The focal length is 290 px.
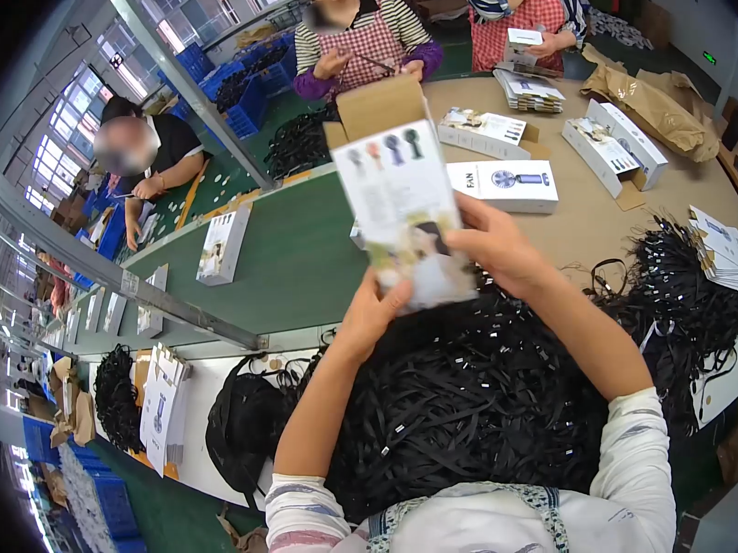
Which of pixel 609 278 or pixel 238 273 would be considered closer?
pixel 609 278

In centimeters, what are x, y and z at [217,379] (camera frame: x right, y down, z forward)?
(-36.5, 23.9, 57.3)

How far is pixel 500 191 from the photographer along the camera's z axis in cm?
45.8

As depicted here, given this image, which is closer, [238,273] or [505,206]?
[505,206]

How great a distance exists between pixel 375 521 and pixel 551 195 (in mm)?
575

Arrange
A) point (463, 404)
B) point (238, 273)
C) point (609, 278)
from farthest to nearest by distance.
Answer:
point (238, 273) → point (609, 278) → point (463, 404)

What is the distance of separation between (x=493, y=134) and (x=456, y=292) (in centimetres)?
44.1

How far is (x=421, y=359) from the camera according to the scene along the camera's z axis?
36.3cm

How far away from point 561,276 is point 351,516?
19.39 inches

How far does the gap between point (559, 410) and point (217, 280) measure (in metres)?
0.730

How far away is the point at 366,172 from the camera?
0.257 m

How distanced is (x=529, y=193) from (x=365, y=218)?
34.3 centimetres

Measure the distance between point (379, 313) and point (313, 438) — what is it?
173mm

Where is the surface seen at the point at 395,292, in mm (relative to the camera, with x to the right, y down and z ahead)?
(27, 17, 292)

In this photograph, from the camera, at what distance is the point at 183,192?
1.087m

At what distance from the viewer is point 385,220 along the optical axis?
274mm

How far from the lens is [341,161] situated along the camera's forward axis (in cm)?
25.7

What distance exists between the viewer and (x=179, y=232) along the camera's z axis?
890 mm

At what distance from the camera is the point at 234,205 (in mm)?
794

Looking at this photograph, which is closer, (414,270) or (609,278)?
(414,270)

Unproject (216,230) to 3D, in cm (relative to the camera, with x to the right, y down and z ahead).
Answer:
(-42.5, -13.1, 70.2)

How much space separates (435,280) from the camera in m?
0.286

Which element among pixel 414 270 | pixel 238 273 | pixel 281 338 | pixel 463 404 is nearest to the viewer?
pixel 414 270
